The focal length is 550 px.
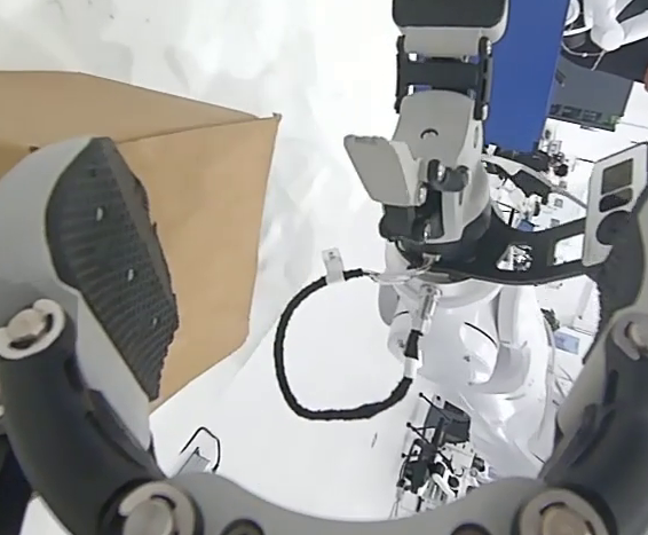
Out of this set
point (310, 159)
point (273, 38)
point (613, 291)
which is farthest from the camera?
point (310, 159)

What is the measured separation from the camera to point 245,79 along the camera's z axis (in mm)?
292

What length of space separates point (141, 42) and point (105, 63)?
20 mm

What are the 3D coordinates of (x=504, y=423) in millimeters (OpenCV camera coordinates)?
(137, 117, 433)

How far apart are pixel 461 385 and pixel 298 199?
17.6 centimetres

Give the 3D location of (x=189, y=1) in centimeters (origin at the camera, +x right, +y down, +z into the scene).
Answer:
(-6.1, -11.8, 23.1)

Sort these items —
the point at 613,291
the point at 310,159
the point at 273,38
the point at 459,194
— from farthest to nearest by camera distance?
the point at 310,159 → the point at 273,38 → the point at 459,194 → the point at 613,291

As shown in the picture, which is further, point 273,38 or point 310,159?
point 310,159

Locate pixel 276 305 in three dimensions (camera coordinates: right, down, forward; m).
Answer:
(-0.036, 0.028, 0.431)

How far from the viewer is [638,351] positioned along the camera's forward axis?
0.084 m

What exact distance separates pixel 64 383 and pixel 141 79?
18.1 cm

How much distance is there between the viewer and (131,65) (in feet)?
0.707

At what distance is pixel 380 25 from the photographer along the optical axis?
44.2cm

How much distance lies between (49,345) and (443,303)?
280mm

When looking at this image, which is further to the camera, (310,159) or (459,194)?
(310,159)

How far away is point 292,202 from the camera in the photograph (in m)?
0.397

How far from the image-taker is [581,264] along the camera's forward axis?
27.2 centimetres

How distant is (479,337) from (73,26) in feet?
0.968

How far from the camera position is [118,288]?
0.098 meters

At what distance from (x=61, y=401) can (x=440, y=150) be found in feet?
0.728

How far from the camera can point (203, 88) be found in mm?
263

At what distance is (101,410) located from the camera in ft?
0.248
